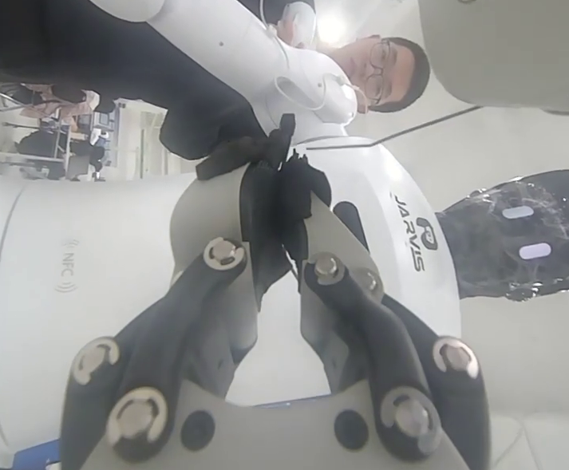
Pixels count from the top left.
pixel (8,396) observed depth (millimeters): 247
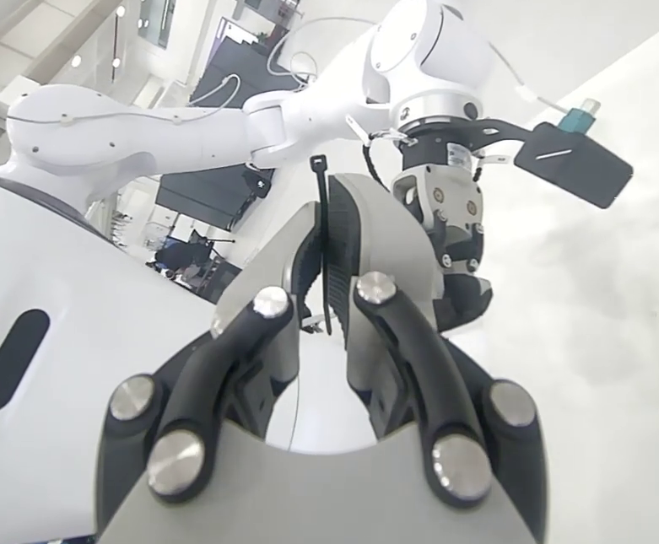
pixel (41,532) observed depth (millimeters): 335
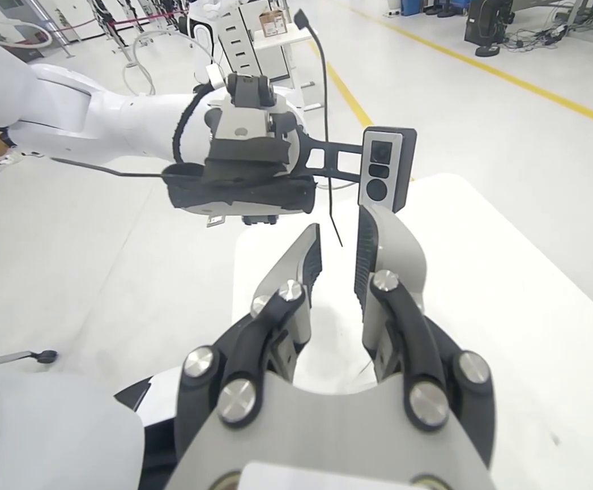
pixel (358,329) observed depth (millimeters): 440
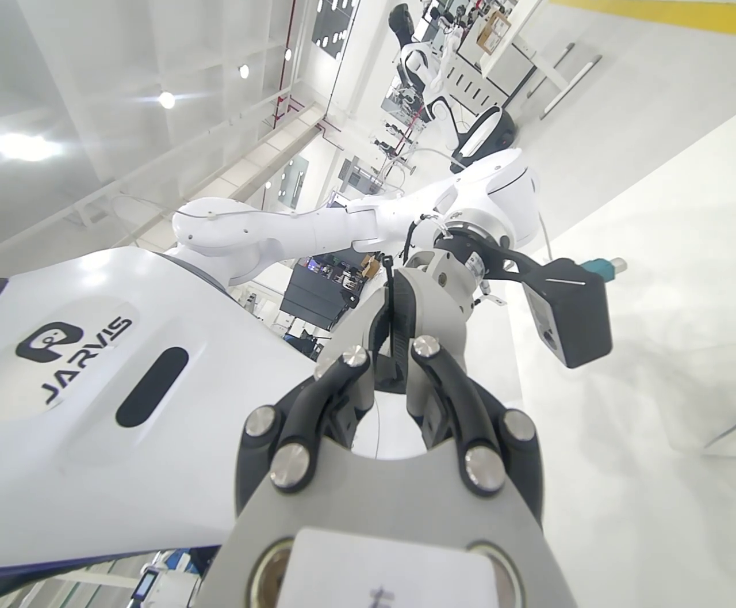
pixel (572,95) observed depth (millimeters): 2007
